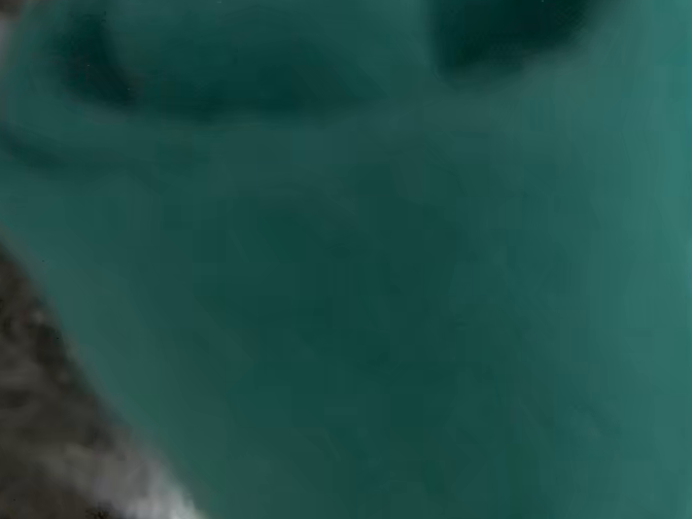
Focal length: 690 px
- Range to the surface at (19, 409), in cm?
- That's 9 centimetres.
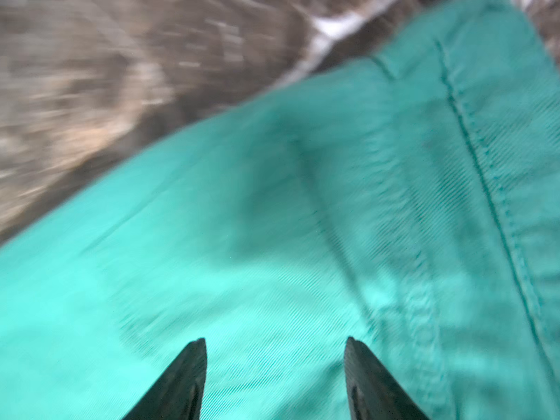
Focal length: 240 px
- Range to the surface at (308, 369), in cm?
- That's 14 centimetres.
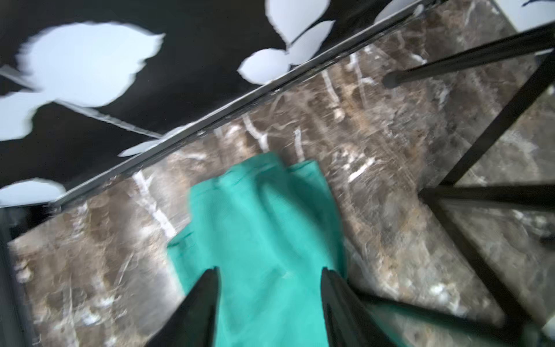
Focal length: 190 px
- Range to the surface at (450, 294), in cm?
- That's 22 centimetres.
